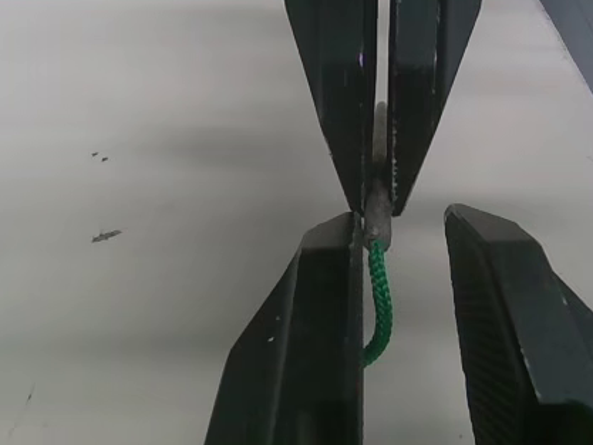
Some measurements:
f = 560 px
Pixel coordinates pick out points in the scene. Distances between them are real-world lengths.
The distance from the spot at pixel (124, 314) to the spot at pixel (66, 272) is 2.3 centimeters.
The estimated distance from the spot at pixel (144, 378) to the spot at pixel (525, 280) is 9.6 centimeters.
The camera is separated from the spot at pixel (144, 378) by 13.6 centimeters.
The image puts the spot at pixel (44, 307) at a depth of 15.0 centimeters.
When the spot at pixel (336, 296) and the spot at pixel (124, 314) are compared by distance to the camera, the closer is the spot at pixel (336, 296).
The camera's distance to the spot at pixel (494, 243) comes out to 7.5 centimeters.
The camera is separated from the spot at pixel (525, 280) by 6.9 centimeters.
